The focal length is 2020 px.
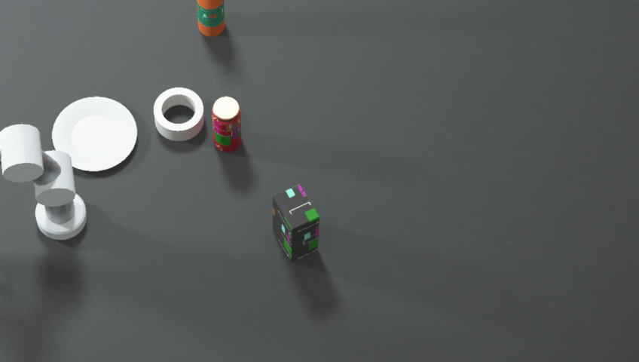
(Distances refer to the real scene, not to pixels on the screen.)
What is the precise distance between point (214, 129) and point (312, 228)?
1.104 ft

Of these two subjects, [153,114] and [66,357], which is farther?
[153,114]

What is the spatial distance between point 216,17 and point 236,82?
0.500ft

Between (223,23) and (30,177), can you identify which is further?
(223,23)

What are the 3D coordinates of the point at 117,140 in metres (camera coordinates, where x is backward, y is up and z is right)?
(-4.472, 0.089, -0.446)

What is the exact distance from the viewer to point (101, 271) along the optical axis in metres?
4.329

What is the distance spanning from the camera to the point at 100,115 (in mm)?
4500

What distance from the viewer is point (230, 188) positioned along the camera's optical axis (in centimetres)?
442.8

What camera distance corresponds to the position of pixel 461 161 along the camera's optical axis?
14.668 ft

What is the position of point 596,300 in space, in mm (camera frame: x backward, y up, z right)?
(-4323, -256, 593)

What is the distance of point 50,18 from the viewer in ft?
15.154

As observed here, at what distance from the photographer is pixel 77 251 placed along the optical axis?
171.26 inches

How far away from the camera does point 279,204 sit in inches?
166.61

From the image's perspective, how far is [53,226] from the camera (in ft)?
14.230

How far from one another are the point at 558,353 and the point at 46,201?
112.2 cm

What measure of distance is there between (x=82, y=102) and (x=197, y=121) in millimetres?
269

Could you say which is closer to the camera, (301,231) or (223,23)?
(301,231)
